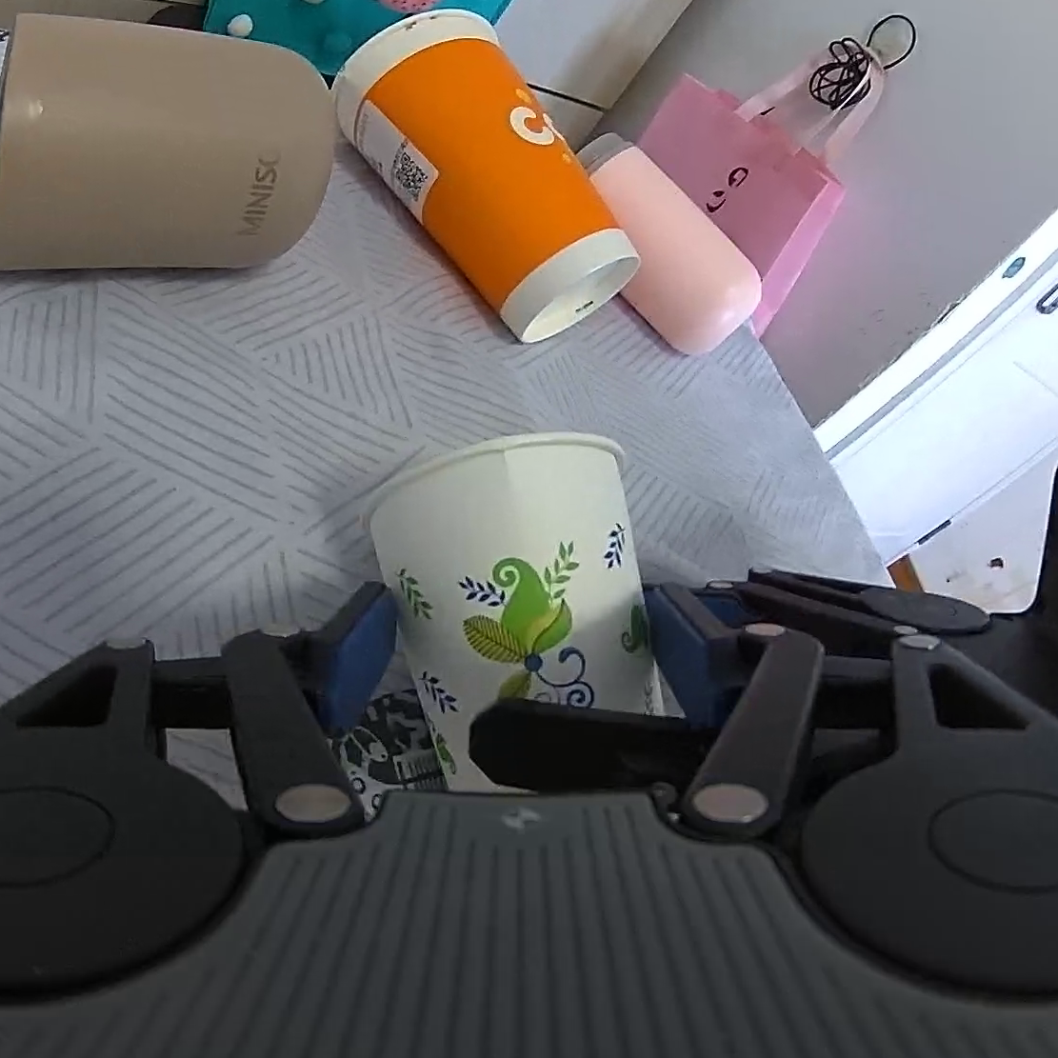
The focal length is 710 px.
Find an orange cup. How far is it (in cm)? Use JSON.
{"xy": [436, 108], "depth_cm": 25.9}
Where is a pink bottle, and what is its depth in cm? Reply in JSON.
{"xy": [695, 289], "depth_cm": 32.8}
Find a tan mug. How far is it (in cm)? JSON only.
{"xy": [145, 147], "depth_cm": 15.5}
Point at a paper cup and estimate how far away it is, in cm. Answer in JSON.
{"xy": [505, 547], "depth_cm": 13.5}
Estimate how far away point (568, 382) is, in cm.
29.2
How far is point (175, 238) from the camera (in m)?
0.18
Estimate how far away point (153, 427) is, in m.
0.18
